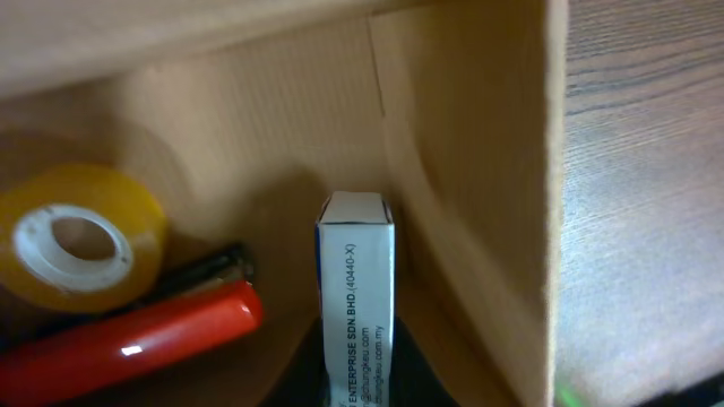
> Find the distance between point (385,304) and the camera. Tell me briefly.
Point (385,304) has a depth from the camera of 2.6 in.
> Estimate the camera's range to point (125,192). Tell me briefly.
Seen from the camera, point (125,192) lies at a depth of 5.5 in.
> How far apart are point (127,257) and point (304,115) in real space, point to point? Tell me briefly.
Between point (127,257) and point (304,115), the distance is 3.5 in.
